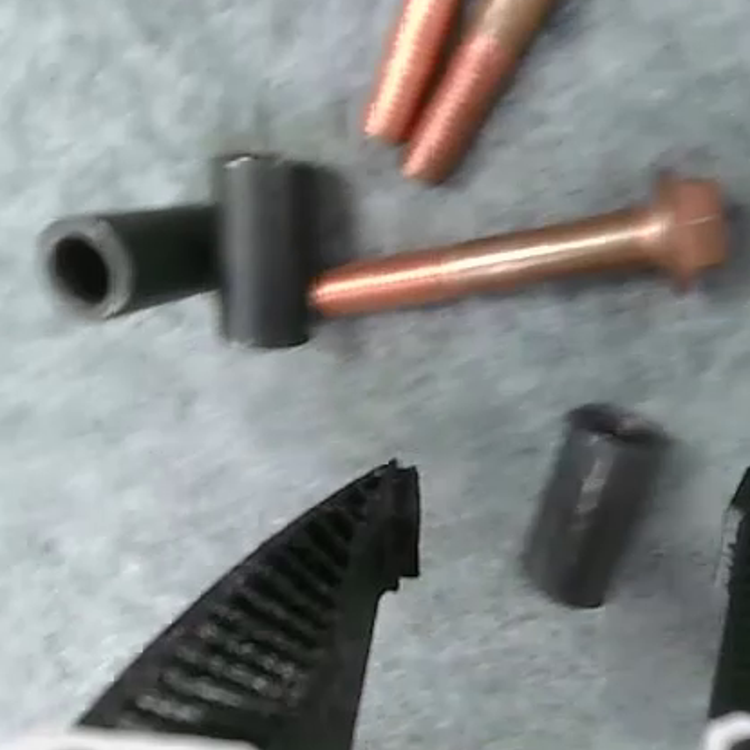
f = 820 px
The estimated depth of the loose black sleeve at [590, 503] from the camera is 14.1 cm.
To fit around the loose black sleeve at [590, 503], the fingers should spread 1.8 cm.
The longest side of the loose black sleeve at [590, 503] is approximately 3.6 cm.
